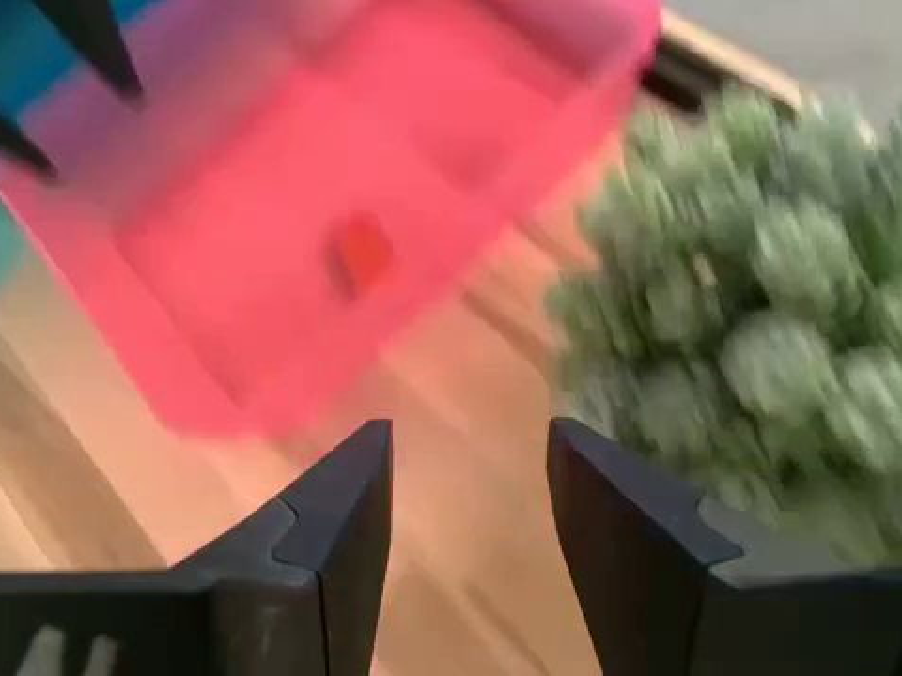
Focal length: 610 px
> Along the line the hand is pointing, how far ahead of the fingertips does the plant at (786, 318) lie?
1.1 in
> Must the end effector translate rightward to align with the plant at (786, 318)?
yes
